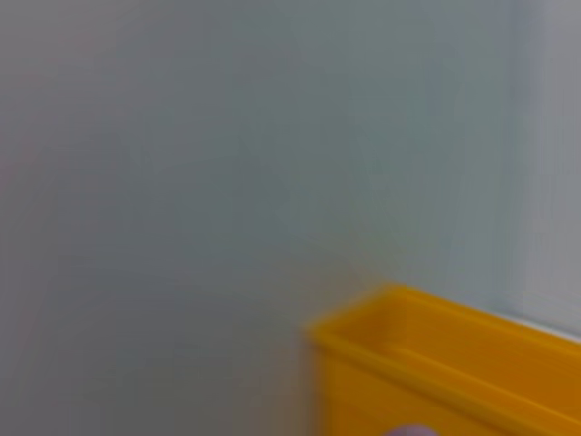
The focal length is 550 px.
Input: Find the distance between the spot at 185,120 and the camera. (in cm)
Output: 30.2 centimeters.
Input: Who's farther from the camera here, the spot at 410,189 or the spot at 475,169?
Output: The spot at 475,169.
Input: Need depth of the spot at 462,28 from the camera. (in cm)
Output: 51.0 centimeters.
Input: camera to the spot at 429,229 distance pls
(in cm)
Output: 52.5 centimeters.
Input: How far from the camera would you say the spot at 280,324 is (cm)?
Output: 38.6 centimeters.
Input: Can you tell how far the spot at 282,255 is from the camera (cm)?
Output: 37.7 centimeters.
